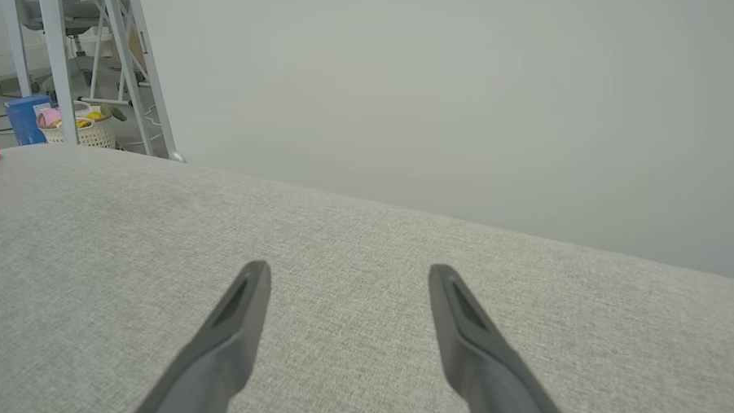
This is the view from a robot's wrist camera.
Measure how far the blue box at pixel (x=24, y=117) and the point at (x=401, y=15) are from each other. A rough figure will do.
1622 mm.
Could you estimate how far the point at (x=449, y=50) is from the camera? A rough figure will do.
460 mm.
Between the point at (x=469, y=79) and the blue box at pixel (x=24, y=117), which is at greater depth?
The blue box at pixel (x=24, y=117).
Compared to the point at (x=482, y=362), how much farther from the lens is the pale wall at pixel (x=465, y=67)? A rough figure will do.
383 mm.
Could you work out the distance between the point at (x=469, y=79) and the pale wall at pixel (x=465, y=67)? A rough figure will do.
14 mm.
